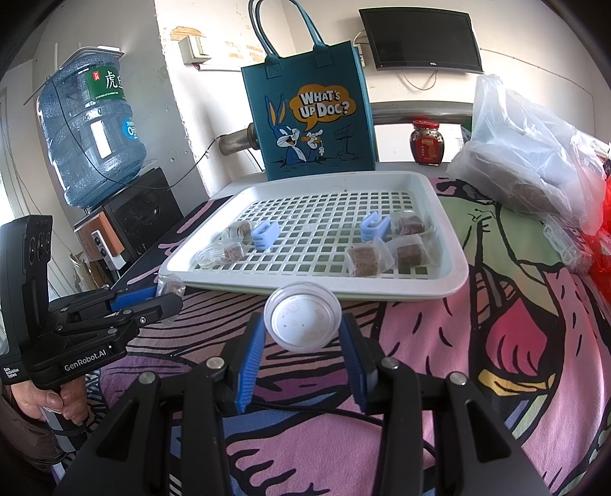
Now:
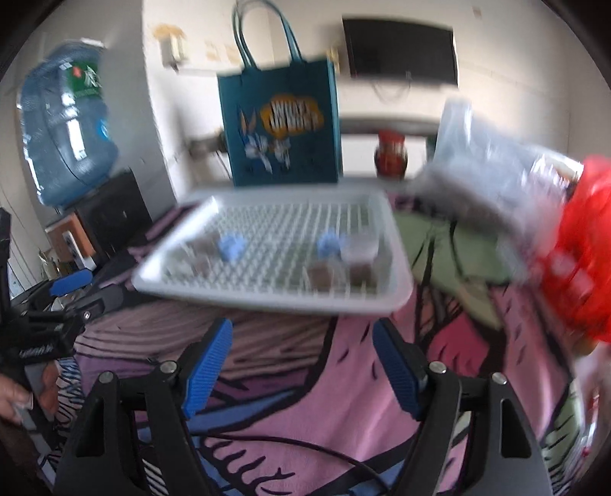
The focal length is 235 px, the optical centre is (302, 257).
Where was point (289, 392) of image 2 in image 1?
[330, 393]
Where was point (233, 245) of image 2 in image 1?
[269, 234]
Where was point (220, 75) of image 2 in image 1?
[244, 67]
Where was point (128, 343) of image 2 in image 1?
[153, 338]
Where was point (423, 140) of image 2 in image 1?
[457, 127]
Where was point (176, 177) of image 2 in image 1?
[207, 173]
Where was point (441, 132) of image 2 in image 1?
[476, 112]
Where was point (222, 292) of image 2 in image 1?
[258, 280]
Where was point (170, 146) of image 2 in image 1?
[199, 142]
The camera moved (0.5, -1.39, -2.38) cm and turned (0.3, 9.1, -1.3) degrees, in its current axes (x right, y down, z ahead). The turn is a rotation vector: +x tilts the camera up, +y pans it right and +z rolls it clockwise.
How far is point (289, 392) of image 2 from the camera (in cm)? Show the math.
Same point in image 1: (330, 393)
Lens distortion: too large to triangulate
Depth ≈ 16.0 cm
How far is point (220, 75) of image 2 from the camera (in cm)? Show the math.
Same point in image 1: (244, 67)
Lens distortion: too large to triangulate
Depth ≈ 37.5 cm
